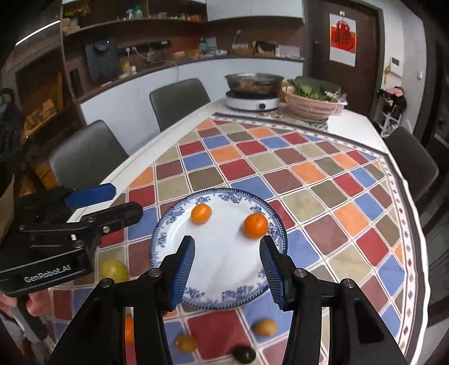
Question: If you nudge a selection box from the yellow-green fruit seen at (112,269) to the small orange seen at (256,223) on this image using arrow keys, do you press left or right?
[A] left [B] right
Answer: [B]

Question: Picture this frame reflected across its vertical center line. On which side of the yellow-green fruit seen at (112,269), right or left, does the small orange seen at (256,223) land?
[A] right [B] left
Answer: [B]

